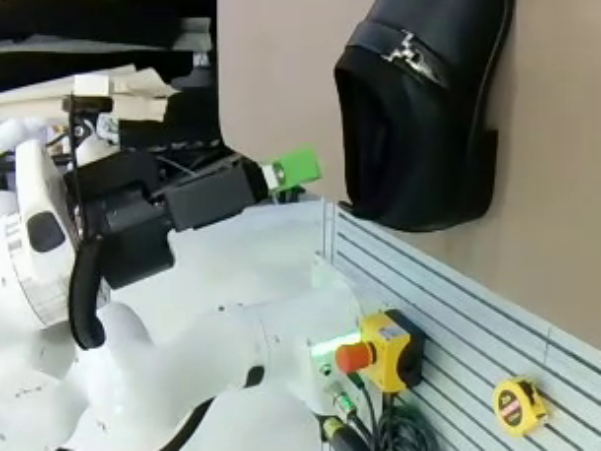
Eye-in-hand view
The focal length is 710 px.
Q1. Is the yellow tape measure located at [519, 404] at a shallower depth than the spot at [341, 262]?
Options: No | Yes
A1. Yes

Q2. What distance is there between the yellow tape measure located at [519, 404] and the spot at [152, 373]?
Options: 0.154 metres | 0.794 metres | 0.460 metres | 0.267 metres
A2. 0.460 metres

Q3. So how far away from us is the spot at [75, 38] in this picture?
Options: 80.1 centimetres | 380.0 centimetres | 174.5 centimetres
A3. 174.5 centimetres

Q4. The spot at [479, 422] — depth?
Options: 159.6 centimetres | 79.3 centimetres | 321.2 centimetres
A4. 79.3 centimetres

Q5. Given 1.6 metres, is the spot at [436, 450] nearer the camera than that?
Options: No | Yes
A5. Yes

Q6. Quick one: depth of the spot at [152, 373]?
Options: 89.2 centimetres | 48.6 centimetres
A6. 89.2 centimetres

